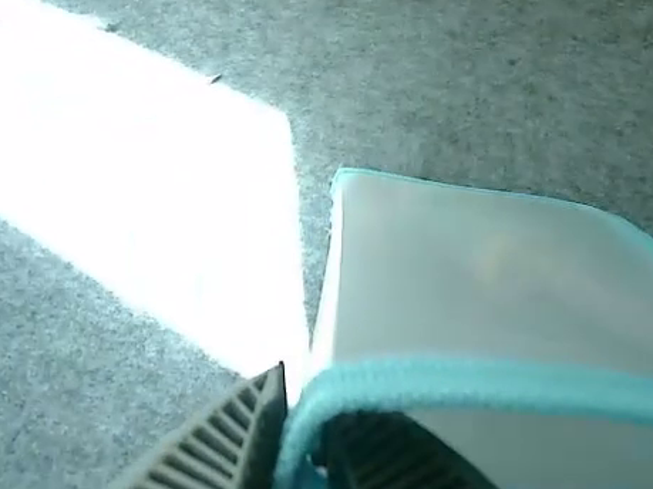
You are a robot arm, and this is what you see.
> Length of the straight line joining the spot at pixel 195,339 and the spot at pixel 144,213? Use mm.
66 millimeters
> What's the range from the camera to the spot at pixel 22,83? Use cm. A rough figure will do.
33 centimeters
